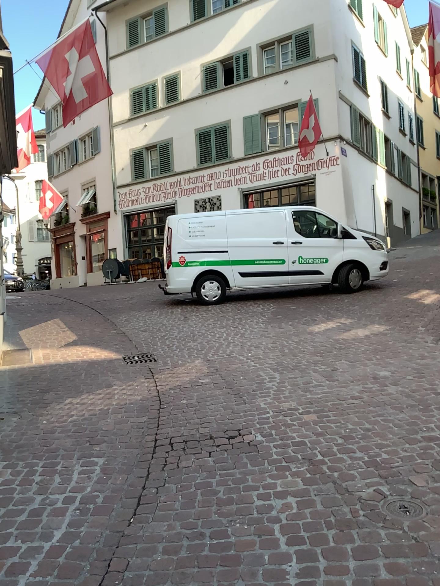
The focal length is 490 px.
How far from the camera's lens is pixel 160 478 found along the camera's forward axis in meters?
2.76

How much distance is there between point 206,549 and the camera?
2.09 metres

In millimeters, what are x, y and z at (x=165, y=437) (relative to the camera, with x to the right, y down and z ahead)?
(-383, 1001, 3328)

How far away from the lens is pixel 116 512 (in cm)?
244

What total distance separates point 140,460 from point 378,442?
147 centimetres

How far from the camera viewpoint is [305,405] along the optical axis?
3713 mm

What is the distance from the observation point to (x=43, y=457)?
10.1 ft

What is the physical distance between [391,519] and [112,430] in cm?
203

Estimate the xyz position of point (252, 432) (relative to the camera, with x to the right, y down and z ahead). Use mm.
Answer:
(211, 959, 3291)

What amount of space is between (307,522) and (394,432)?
3.68 ft

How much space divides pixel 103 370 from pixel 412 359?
3056 millimetres

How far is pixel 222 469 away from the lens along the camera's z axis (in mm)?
2809

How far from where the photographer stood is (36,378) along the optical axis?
4.71 metres

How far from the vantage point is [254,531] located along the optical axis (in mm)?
2188

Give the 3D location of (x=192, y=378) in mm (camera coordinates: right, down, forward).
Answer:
(-274, 836, 4691)

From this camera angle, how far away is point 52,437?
3.39 m

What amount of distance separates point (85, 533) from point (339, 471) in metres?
1.34
